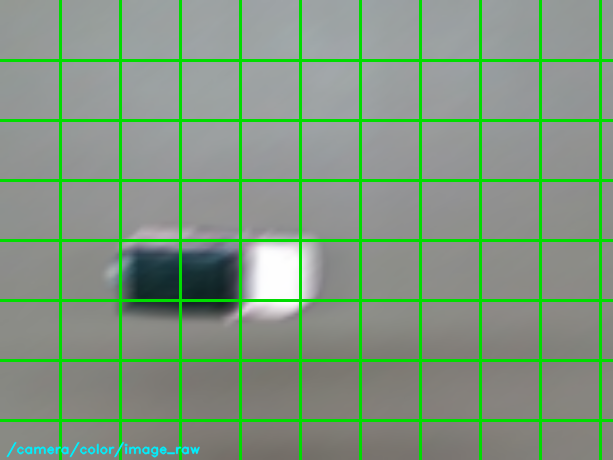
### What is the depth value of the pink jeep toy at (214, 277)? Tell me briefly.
Its depth is about 52.2 cm.

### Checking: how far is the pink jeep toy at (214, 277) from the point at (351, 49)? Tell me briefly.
Roughly 18.0 cm.

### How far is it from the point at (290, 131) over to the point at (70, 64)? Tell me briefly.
That's roughly 15.6 cm.

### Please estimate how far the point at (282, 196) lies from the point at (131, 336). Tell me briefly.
Best guess: 14.8 cm.

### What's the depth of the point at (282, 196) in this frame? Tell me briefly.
Its depth is about 55.9 cm.

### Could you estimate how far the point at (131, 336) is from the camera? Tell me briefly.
Roughly 56.6 cm from the viewpoint.

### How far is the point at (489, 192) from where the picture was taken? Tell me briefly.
About 55.5 cm.

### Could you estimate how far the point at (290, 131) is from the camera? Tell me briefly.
About 55.6 cm.

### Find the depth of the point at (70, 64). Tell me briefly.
About 55.6 cm from the camera.

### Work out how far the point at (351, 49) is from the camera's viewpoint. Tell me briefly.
The depth is 55.2 cm.

